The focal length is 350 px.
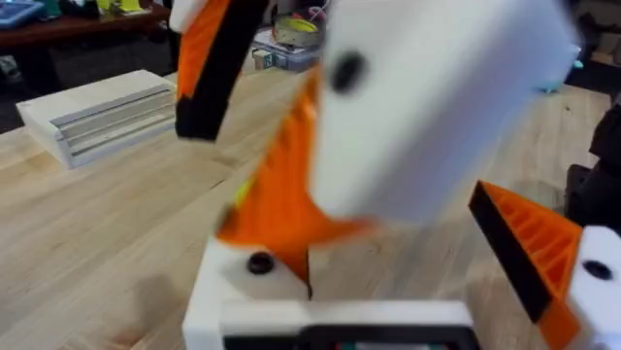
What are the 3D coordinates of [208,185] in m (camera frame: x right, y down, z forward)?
(-0.124, 0.008, 0.438)

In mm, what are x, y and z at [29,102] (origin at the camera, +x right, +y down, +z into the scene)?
(-368, -100, 467)

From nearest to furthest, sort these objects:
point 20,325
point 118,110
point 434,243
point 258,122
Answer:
point 20,325
point 434,243
point 118,110
point 258,122

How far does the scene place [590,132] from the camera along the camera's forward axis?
0.613 meters

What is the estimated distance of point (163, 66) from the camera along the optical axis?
2937 millimetres

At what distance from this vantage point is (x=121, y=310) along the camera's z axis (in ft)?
0.986

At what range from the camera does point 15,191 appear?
0.408 m

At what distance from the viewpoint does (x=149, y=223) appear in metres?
0.383

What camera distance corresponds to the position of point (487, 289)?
34.3cm

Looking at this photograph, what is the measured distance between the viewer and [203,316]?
92 millimetres

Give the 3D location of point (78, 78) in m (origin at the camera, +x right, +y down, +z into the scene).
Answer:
(-1.732, -0.754, 2.661)

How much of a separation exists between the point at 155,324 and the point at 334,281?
0.160 metres

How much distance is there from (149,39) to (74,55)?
0.745 metres

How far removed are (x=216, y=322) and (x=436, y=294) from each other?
29.2cm

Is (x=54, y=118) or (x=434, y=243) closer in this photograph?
(x=434, y=243)

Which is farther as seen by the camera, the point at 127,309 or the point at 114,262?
the point at 114,262

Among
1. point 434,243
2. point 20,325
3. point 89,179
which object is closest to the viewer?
point 20,325

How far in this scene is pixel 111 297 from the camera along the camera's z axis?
1.019ft

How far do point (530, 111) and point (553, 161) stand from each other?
0.582ft

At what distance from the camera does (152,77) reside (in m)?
0.551

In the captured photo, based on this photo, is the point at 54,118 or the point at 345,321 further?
the point at 54,118

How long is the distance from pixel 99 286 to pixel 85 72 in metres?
3.021

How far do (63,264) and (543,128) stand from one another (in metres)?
0.723
